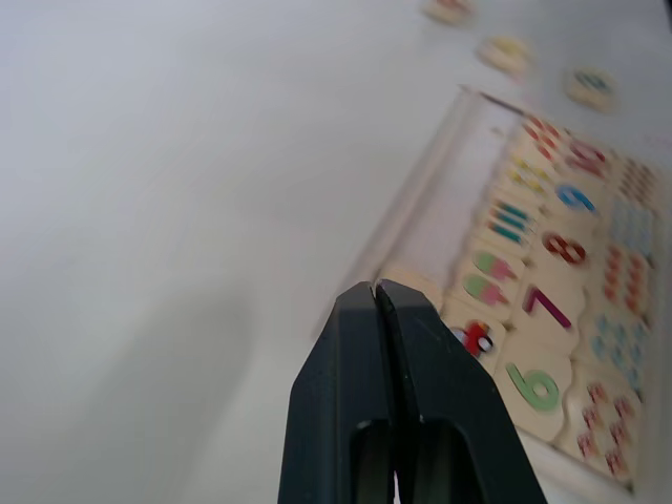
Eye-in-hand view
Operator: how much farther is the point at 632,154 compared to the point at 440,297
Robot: My estimate is 7.6 cm.
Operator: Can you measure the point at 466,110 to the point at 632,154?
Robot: About 10.3 cm.
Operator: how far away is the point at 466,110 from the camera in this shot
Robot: About 24.5 cm.
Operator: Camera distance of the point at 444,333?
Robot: Maybe 7.4 cm.
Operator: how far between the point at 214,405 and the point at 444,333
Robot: It's about 9.4 cm.
